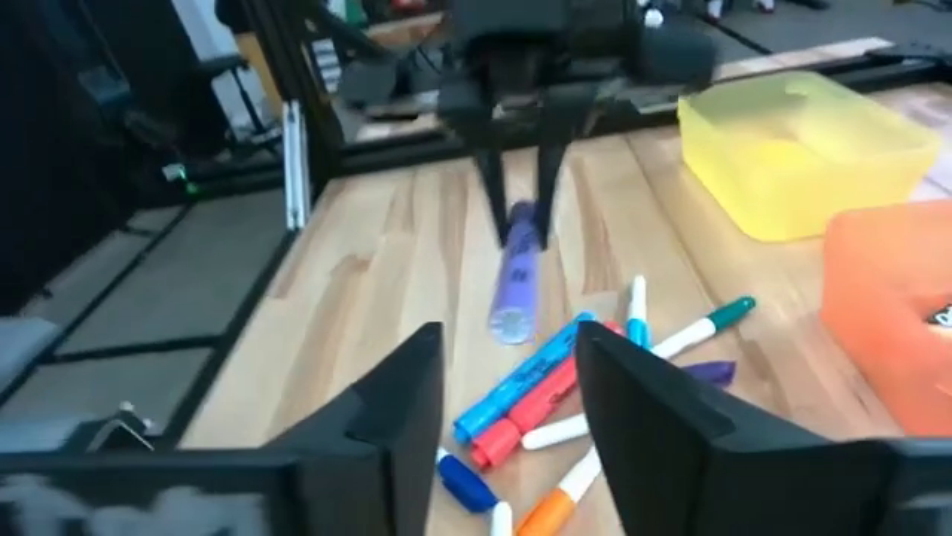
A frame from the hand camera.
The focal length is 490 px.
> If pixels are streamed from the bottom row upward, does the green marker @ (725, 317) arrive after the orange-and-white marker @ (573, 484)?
yes
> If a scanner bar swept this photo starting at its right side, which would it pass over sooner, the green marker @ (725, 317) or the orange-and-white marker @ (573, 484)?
the green marker
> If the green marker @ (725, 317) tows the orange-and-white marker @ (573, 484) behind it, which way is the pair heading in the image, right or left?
right
